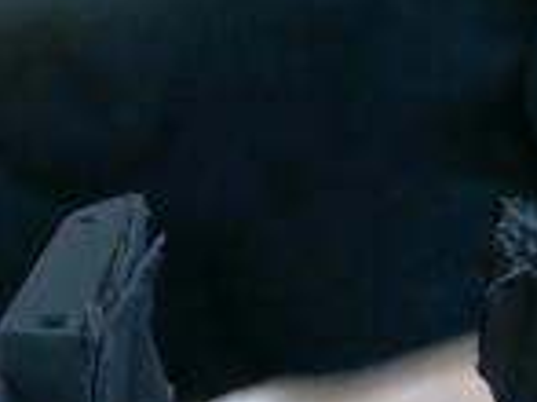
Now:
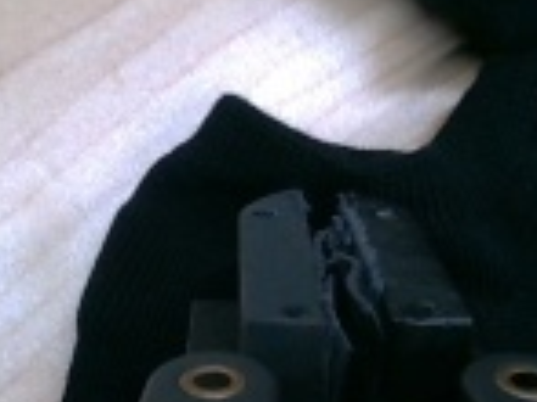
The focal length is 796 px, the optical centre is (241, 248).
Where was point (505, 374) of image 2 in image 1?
on the gripper
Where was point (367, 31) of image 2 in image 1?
out of view
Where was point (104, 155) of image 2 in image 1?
out of view
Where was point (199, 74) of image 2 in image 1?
out of view
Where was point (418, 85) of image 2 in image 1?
out of view
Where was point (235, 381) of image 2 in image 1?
on the gripper
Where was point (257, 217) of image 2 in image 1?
on the gripper
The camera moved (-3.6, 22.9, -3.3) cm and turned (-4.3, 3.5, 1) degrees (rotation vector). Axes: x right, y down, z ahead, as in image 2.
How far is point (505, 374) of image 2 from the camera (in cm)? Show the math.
Match in image 1: it moves with the camera, so can't triangulate
Depth ≈ 7.4 cm
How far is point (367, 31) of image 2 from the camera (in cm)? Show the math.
Match in image 1: out of view, so can't triangulate
Depth ≈ 13.0 cm
